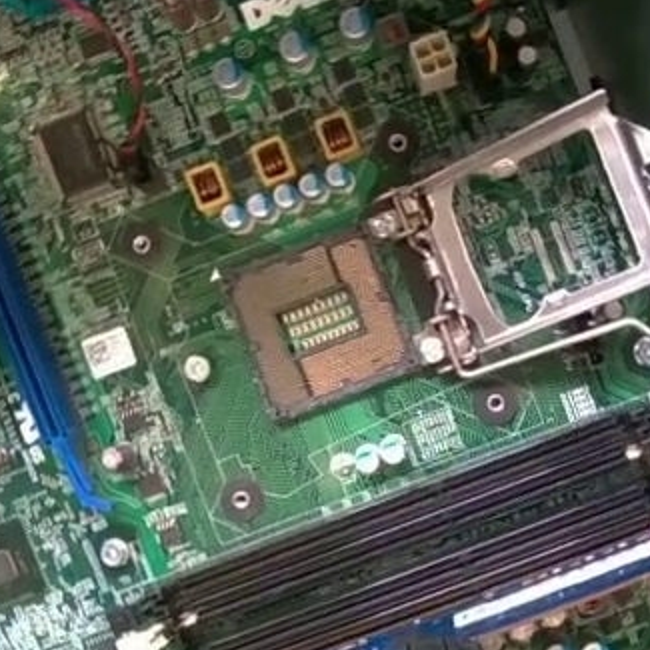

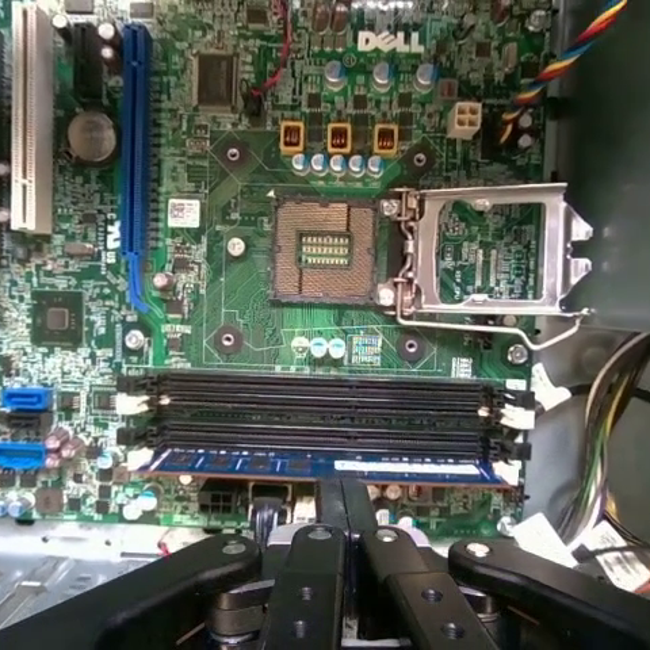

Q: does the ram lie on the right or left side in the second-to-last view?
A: right
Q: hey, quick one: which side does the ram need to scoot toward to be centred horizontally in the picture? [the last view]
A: right
